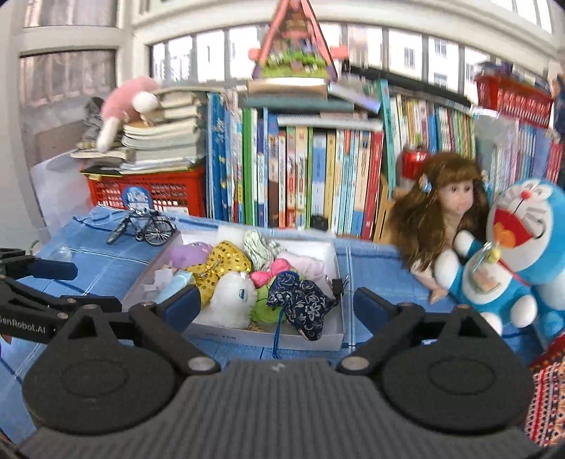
**Question:** Is the surface at column 130, row 227 more than 1100 millimeters from where the picture was taken?
[A] No
[B] Yes
**Answer:** [A] No

**Question:** Quick one: depth of the surface at column 224, row 187?
[A] 539 millimeters
[B] 372 millimeters
**Answer:** [A] 539 millimeters

**Question:** Next, the distance between the surface at column 131, row 239 and the surface at column 224, row 187.
[A] 375 millimeters
[B] 238 millimeters
**Answer:** [B] 238 millimeters

**Question:** which is deeper the surface at column 450, row 295 or the surface at column 131, row 239
[A] the surface at column 131, row 239
[B] the surface at column 450, row 295
**Answer:** [A] the surface at column 131, row 239

**Question:** How far does the camera sit from the surface at column 165, row 328?
[A] 15 millimeters
[B] 32 millimeters
[C] 70 millimeters
**Answer:** [C] 70 millimeters

